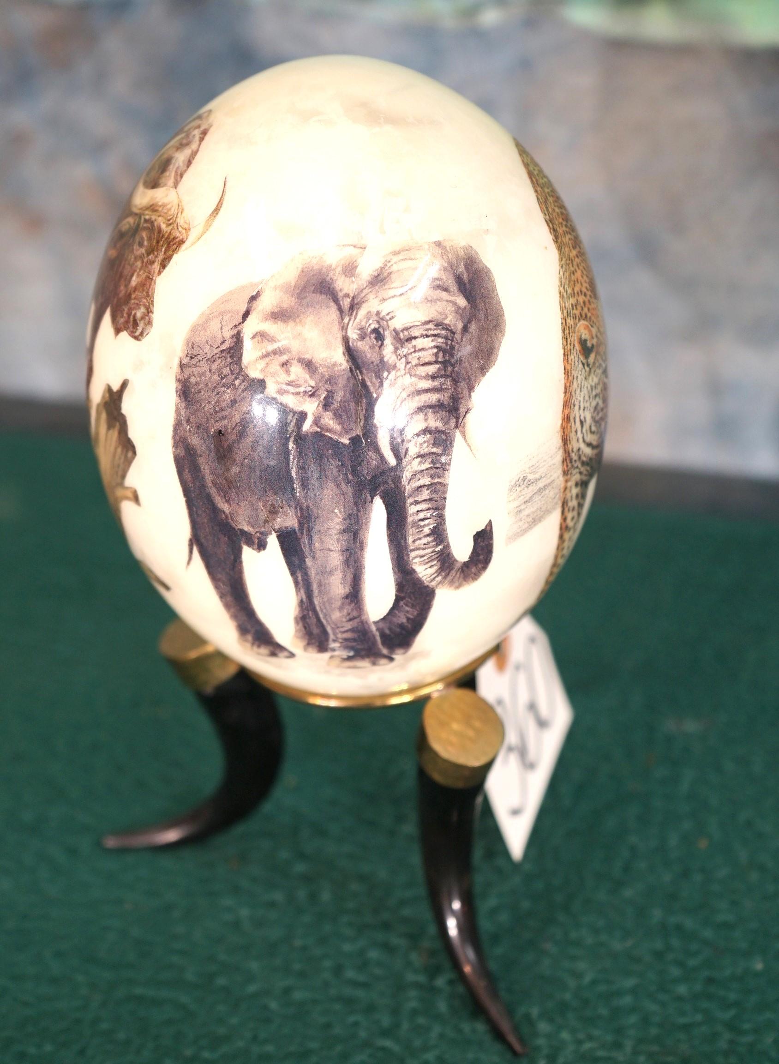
1. Which object has the greater depth, the paper price tag located at [525, 728] or the ostrich egg located at [348, 375]?
A. the paper price tag B. the ostrich egg
A
2. How wide must the gripper open to fit around the ostrich egg located at [348, 375]?
A. 5.4 inches B. 3.6 inches
A
3. How long is the paper price tag located at [525, 728], measured along its longest visible side?
A. 0.7 inches B. 2.6 inches C. 1.1 inches D. 1.7 inches
B
4. How much distance separates the camera from the horn leg located at [452, 835]?
A. 15.4 inches B. 8.9 inches
A
